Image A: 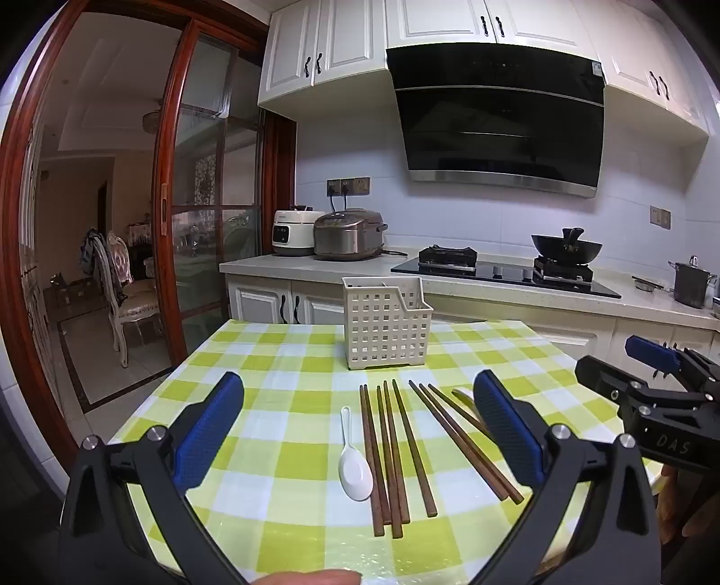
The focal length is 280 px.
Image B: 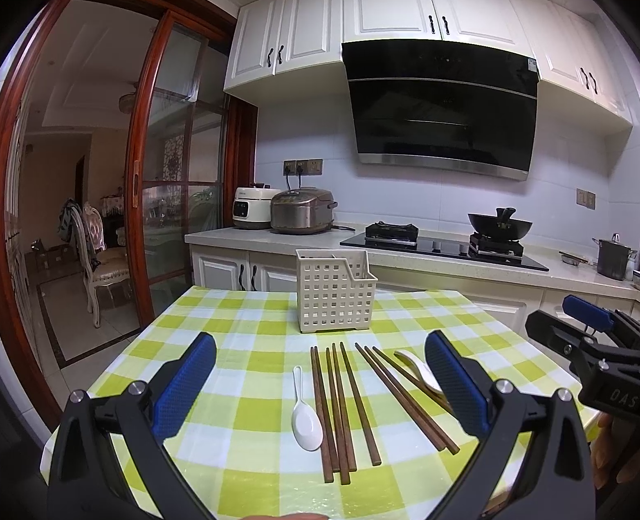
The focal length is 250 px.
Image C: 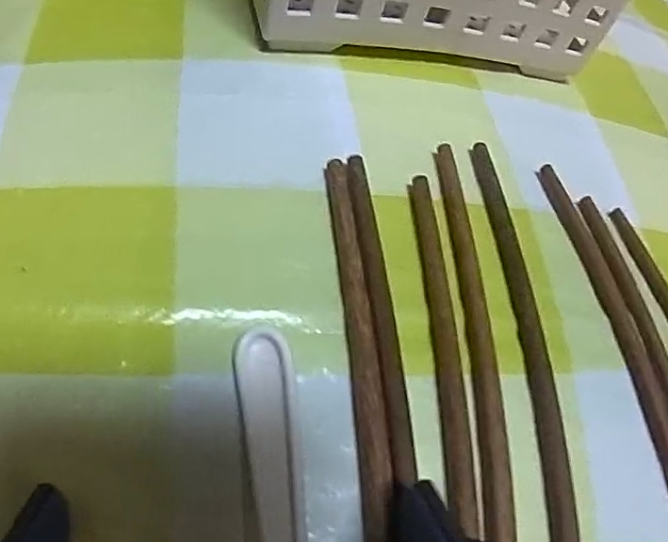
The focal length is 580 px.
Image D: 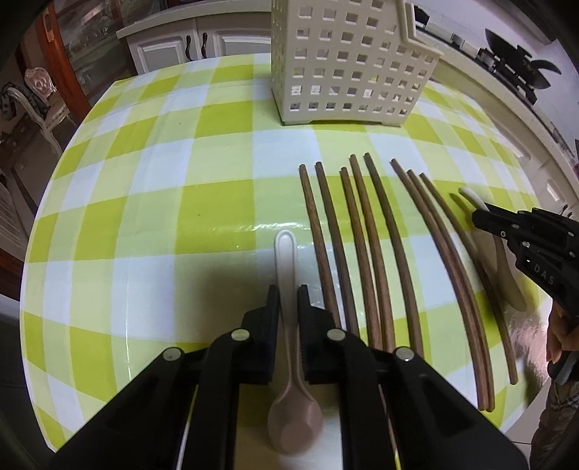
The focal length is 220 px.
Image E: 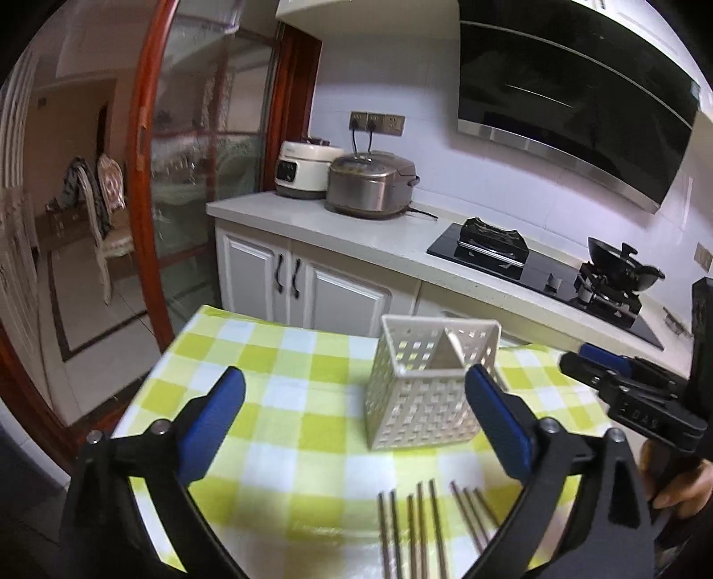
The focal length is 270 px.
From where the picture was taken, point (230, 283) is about 992 millimetres away.
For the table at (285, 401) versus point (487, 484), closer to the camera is point (487, 484).
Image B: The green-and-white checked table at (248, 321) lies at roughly 504 millimetres from the camera.
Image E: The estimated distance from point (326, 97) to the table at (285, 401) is 1323 millimetres.
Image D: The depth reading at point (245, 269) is 138 millimetres.
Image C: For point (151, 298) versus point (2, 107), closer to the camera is point (151, 298).
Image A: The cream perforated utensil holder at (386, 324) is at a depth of 454 millimetres.
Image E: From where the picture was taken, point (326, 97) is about 1083 millimetres away.
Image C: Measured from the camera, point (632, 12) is 319 millimetres away.
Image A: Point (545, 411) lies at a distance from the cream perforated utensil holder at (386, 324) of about 296 millimetres.
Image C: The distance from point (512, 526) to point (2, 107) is 195 millimetres.
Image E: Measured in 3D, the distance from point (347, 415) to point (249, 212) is 706 millimetres.
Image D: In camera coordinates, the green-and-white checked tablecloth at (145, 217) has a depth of 147 millimetres.
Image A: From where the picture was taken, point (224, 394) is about 92 millimetres away.
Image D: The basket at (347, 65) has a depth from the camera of 136 millimetres.
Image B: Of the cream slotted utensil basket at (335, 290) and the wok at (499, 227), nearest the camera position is the cream slotted utensil basket.
